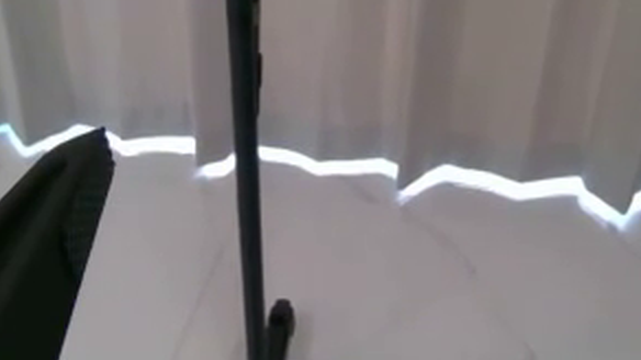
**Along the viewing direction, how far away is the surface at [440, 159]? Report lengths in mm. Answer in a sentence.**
Looking through the camera, the surface at [440, 159] is about 1428mm away.

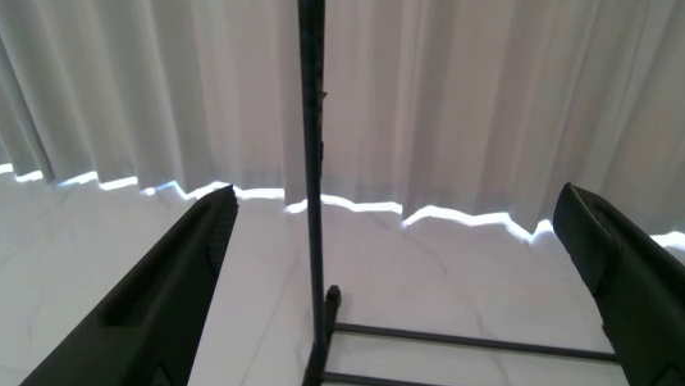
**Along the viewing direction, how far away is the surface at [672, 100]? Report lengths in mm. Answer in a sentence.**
Looking through the camera, the surface at [672, 100] is about 1118mm away.

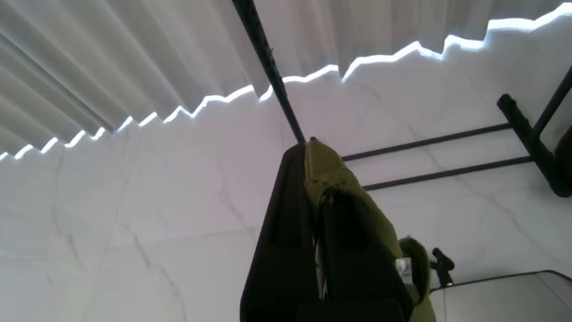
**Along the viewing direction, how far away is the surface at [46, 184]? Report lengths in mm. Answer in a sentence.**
Looking through the camera, the surface at [46, 184] is about 1599mm away.

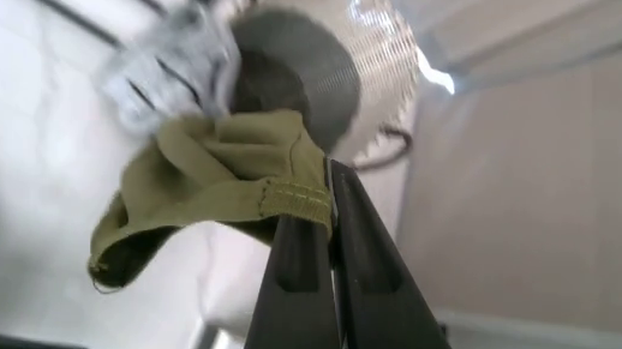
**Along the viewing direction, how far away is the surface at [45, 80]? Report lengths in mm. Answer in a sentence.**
Looking through the camera, the surface at [45, 80] is about 756mm away.

